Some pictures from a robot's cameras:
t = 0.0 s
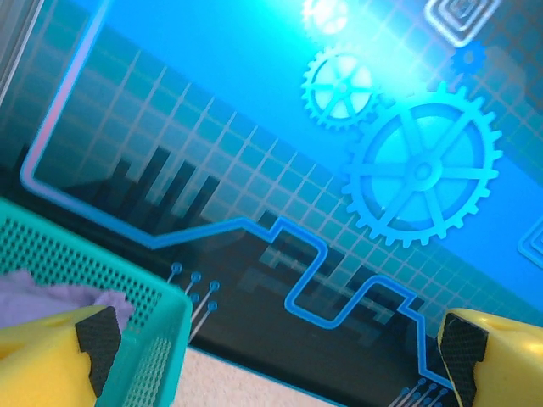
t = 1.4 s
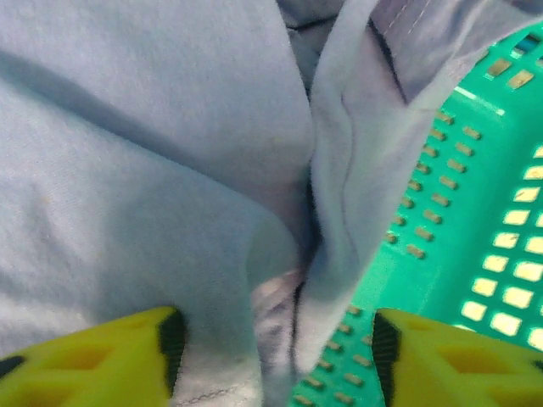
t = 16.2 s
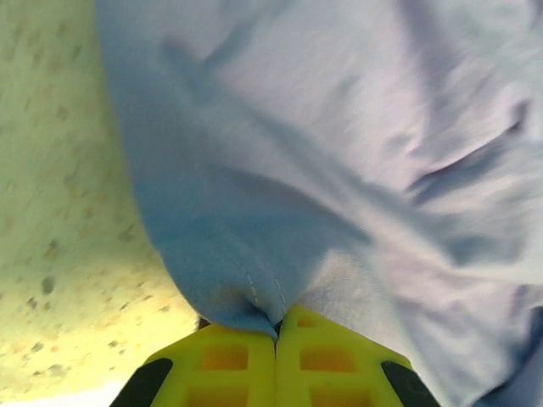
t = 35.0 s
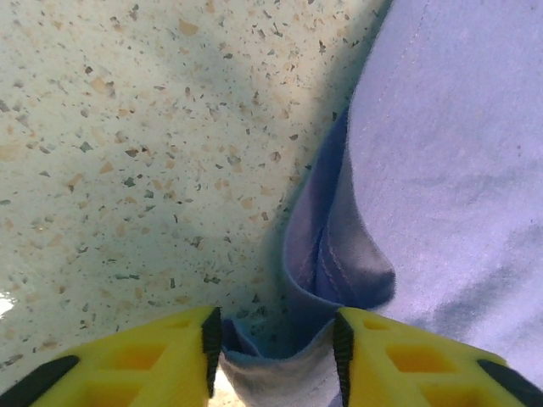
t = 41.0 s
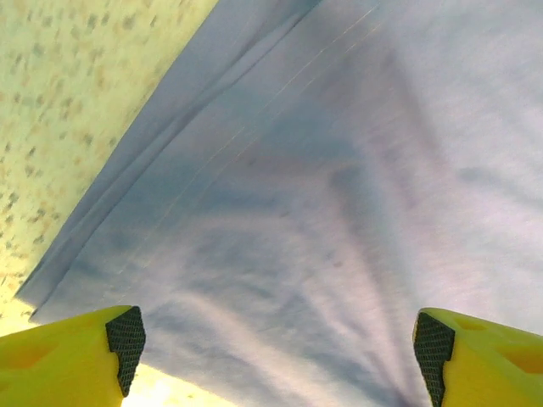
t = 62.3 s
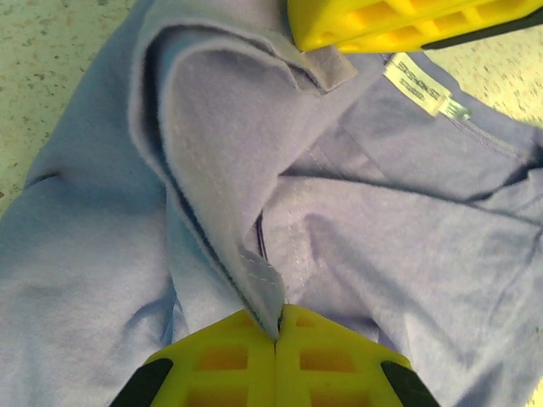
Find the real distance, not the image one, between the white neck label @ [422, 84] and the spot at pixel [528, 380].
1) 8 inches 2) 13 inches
1
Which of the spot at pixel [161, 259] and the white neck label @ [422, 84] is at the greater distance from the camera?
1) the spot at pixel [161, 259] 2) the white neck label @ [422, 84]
2
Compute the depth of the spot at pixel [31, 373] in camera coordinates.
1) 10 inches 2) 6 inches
2
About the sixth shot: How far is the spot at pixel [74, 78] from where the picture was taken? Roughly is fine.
6 inches
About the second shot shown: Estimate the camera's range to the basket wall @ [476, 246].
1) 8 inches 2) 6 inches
2
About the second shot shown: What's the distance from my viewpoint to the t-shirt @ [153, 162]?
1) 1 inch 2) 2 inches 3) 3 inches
3
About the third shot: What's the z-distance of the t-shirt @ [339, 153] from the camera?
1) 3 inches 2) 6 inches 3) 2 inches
2
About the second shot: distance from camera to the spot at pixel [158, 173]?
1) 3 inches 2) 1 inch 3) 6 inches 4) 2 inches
1
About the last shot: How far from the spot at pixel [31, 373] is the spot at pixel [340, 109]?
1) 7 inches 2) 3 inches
1
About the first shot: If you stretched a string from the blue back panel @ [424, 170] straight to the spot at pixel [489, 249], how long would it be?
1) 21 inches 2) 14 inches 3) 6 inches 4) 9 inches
4
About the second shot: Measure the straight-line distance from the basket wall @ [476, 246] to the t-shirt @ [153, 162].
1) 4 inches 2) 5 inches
2
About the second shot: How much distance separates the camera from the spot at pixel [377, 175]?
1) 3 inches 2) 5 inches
2
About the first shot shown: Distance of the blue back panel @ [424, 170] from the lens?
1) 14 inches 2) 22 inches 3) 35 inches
2
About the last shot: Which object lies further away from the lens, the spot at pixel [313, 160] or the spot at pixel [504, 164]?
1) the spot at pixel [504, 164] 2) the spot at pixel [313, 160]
1
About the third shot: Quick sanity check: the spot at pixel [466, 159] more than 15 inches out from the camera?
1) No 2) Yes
1
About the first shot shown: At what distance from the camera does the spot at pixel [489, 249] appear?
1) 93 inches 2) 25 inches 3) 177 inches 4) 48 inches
2
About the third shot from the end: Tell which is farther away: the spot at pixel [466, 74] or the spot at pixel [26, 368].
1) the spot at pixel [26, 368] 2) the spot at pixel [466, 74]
2
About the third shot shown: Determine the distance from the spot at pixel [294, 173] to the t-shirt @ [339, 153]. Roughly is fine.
1 inch
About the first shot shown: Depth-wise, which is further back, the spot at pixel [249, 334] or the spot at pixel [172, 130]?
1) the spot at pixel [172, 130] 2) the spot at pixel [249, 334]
2
